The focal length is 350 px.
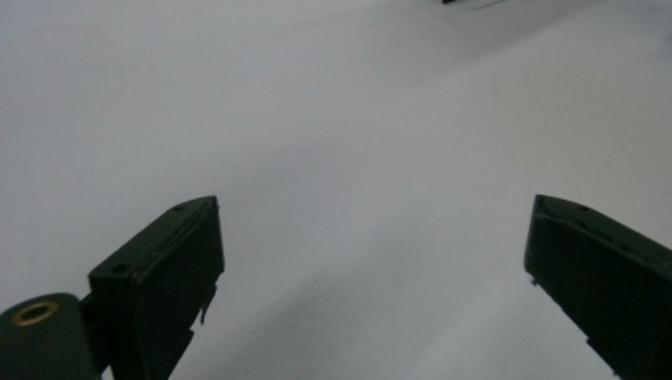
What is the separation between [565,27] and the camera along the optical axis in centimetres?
32.1

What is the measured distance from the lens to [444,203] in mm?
178

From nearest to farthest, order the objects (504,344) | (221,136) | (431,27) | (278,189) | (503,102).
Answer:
(504,344) < (278,189) < (221,136) < (503,102) < (431,27)

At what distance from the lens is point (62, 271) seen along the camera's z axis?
140 mm

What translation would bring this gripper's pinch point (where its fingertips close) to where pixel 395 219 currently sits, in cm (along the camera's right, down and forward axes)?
(1.9, 0.7, 5.5)

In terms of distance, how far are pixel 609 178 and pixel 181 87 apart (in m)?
0.266

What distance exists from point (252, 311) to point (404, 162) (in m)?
0.112

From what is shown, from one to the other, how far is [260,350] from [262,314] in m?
0.014

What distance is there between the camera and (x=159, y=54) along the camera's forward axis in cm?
24.1

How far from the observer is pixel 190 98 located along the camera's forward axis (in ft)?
0.703

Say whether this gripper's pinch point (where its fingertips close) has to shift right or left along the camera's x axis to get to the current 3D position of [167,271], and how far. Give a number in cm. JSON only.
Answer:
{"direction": "left", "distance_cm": 4.3}

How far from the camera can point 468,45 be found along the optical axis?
0.285 m

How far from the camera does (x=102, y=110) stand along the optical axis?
20.2 cm

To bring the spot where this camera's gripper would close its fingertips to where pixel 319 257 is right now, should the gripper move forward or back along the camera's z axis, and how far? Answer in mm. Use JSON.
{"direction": "forward", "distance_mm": 40}

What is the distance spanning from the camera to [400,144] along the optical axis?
0.202m

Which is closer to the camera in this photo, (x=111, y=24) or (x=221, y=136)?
(x=221, y=136)

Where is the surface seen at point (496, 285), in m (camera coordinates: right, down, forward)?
(0.071, 0.042, 0.151)

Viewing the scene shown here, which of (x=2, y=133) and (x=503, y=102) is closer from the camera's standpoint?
(x=2, y=133)

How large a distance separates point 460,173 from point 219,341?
5.74 inches

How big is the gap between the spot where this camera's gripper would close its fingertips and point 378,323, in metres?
0.052

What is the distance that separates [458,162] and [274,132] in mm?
108

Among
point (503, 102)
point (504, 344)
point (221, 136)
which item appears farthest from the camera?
point (503, 102)

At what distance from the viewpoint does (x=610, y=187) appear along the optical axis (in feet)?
0.638

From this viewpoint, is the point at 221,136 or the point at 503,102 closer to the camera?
the point at 221,136

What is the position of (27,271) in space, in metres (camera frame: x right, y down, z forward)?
(-0.125, 0.033, 0.139)

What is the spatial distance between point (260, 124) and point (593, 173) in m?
0.198

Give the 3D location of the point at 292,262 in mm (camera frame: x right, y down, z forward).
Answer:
(-19, 31, 151)
